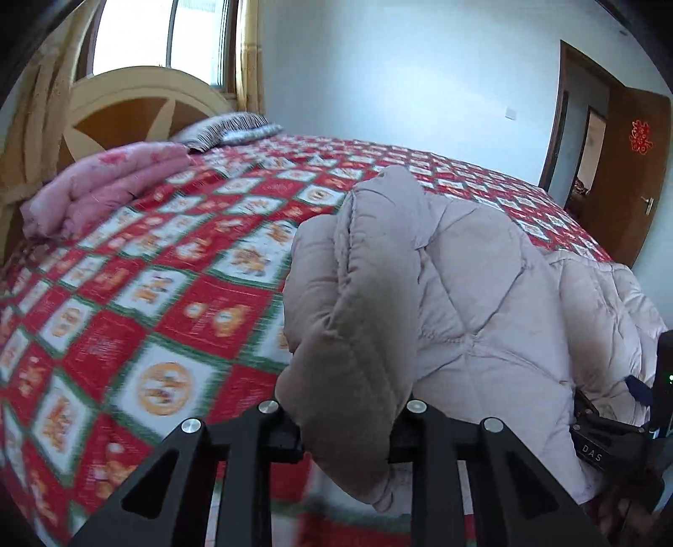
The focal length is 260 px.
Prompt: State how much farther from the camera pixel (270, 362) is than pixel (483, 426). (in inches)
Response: approximately 5.5 inches

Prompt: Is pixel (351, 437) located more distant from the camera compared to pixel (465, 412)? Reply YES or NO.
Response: NO

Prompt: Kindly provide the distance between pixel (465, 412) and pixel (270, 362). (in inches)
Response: approximately 6.0 inches

